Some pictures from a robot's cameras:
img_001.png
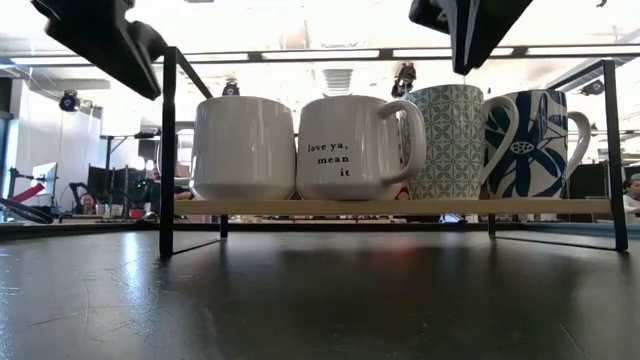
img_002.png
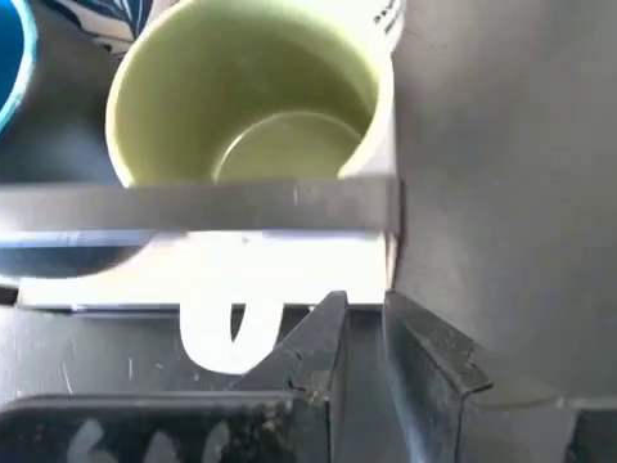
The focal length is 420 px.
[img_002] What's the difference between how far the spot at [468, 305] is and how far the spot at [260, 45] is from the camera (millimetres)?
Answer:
61
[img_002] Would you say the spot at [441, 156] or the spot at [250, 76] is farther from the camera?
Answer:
spot at [441, 156]
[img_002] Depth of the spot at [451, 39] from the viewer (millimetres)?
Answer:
279
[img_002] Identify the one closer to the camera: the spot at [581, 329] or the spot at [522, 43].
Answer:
spot at [581, 329]
